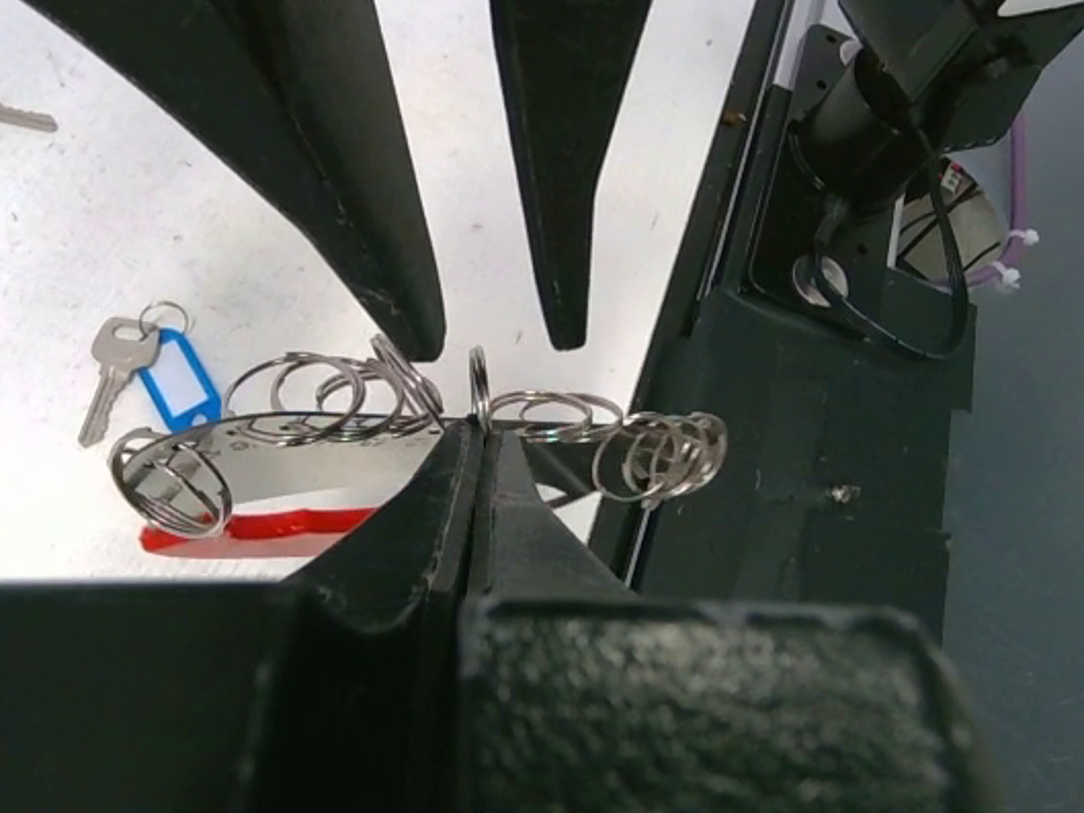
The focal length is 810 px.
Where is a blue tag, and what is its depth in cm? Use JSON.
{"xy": [181, 390], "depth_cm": 31.1}
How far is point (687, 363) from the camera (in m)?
0.37
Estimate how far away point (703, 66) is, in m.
0.45
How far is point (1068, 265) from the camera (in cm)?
44.6
